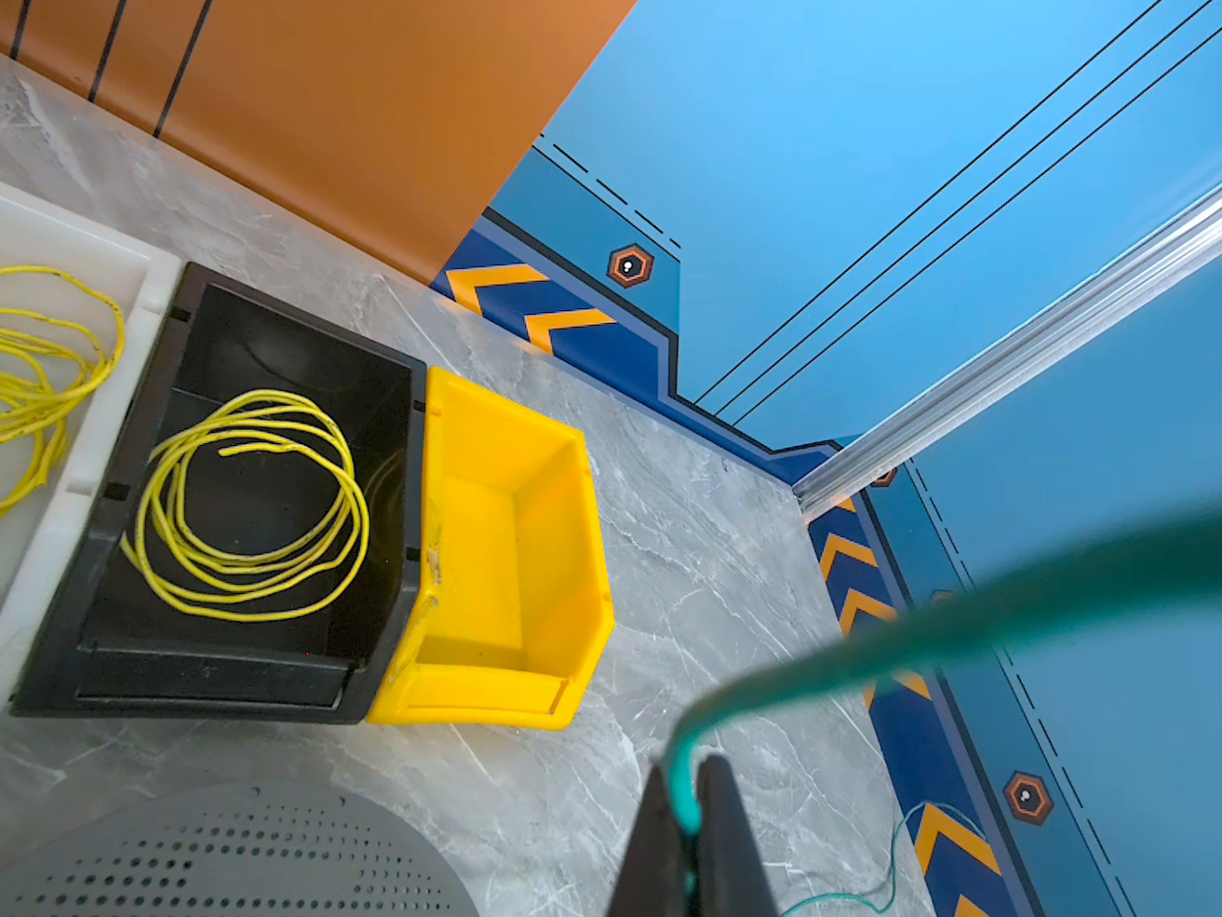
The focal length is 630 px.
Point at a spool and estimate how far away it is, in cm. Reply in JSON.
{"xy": [208, 904], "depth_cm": 20.2}
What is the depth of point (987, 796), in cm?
66.8
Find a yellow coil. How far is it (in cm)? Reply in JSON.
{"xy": [257, 507], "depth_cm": 33.6}
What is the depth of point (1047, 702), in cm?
65.9
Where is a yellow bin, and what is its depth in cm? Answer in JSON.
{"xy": [497, 564], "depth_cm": 43.6}
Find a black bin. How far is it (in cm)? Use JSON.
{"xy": [208, 691], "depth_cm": 25.5}
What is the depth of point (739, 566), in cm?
67.2
